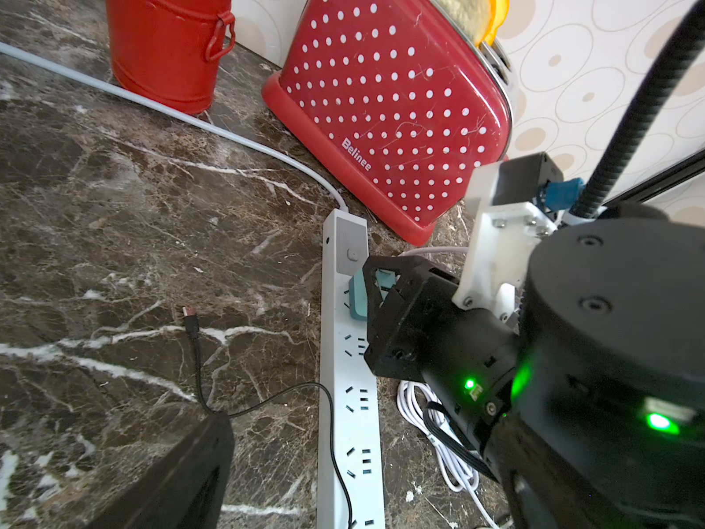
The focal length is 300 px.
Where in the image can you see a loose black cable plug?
(191, 316)

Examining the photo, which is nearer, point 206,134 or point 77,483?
point 77,483

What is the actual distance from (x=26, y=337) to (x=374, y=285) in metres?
0.227

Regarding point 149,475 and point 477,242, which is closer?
point 149,475

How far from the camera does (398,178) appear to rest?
349 millimetres

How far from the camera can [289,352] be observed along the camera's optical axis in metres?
0.268

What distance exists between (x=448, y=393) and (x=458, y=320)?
0.121ft

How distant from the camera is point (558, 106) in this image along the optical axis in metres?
0.556

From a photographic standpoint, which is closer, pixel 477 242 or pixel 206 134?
pixel 477 242

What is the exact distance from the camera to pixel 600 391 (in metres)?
0.067

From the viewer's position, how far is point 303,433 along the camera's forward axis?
24.5 centimetres

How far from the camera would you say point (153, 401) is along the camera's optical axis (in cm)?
20.7

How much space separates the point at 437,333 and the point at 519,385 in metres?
0.077

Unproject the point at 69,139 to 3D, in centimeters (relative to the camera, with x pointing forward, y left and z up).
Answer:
(24.9, 23.2, 9.6)

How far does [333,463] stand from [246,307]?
13.7cm

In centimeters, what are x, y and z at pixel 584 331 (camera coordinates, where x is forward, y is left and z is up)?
(6.5, -5.2, -1.4)

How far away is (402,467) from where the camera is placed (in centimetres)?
27.7

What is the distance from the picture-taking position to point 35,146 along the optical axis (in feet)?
0.771
